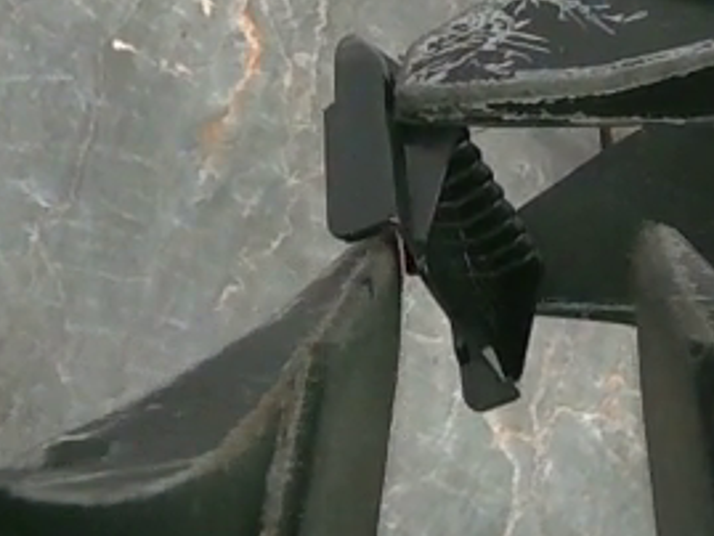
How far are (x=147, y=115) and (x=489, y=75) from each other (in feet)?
0.95

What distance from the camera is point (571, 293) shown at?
0.17 metres

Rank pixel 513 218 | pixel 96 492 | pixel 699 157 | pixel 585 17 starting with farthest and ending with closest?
pixel 699 157, pixel 513 218, pixel 585 17, pixel 96 492

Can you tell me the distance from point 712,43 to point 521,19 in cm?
2.9

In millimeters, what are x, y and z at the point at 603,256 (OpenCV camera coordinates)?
(43, -2, 179)

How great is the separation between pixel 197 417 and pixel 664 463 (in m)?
0.05

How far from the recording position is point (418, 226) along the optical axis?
0.14 m

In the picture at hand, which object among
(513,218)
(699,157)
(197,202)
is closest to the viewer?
(513,218)

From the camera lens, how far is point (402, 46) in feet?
1.64

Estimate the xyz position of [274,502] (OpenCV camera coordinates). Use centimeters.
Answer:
(-0.5, 1.6, 7.6)

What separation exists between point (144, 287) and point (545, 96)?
26.5cm

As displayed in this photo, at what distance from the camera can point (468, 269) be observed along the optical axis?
0.15m

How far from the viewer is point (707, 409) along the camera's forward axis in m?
0.09

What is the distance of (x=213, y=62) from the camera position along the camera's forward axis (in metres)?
0.44

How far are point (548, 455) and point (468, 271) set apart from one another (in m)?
0.30

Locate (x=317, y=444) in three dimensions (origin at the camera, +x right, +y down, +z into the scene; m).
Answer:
(-0.003, 0.014, 0.089)

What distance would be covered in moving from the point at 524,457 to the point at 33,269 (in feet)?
0.66

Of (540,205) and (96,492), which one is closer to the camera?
(96,492)

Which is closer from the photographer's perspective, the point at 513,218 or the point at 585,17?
the point at 585,17

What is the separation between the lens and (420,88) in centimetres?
14.1

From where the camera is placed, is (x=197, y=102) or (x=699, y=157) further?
(x=197, y=102)

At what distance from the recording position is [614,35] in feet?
0.45

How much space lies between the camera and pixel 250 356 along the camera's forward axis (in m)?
0.10
